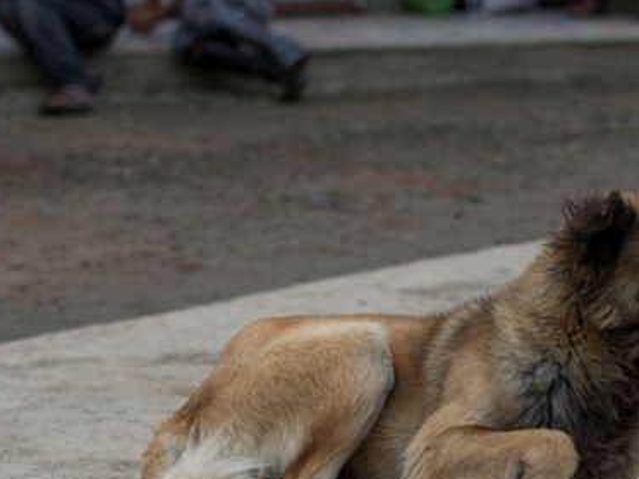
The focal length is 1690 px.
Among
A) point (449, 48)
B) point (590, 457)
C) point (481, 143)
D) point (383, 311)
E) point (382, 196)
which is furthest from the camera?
point (449, 48)

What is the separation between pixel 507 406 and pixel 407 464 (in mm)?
273

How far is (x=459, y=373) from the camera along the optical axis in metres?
3.90

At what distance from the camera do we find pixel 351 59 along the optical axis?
1172 cm

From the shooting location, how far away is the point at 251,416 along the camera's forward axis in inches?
157

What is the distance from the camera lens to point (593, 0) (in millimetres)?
14913

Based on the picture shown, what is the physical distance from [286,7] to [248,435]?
34.5 ft

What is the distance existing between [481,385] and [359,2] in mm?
11091

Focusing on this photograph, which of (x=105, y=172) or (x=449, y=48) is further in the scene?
(x=449, y=48)

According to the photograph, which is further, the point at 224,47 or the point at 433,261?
the point at 224,47

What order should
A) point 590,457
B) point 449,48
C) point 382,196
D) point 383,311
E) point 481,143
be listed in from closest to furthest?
point 590,457 → point 383,311 → point 382,196 → point 481,143 → point 449,48

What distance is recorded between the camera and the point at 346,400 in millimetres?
3985

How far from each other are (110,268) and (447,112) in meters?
4.65

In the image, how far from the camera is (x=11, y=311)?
21.1 feet

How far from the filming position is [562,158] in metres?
9.72

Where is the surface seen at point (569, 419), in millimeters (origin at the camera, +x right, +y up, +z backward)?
(559, -404, -3763)

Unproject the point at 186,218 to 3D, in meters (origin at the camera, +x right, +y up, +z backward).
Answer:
(-0.63, 0.10, -8.07)

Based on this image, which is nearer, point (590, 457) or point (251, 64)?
point (590, 457)

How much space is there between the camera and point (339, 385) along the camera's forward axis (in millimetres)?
3993

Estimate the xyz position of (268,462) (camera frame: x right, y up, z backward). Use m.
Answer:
(-0.12, -0.53, -4.00)

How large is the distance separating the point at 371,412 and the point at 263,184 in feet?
16.2

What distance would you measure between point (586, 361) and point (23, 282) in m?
3.58

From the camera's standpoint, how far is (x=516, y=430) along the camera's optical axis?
373cm
